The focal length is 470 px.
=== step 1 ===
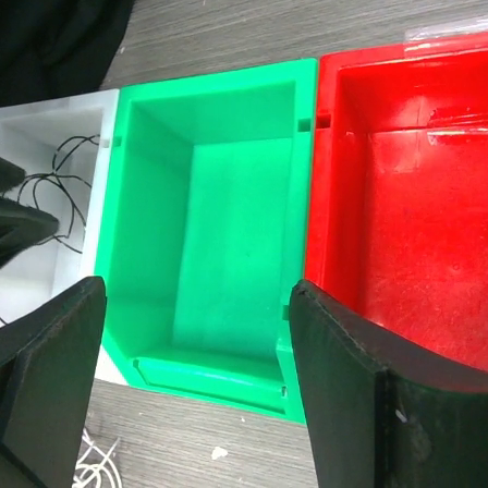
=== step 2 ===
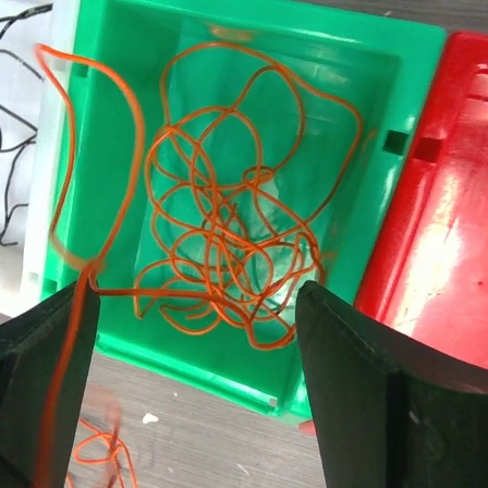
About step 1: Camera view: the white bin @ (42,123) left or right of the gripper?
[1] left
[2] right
[1] left
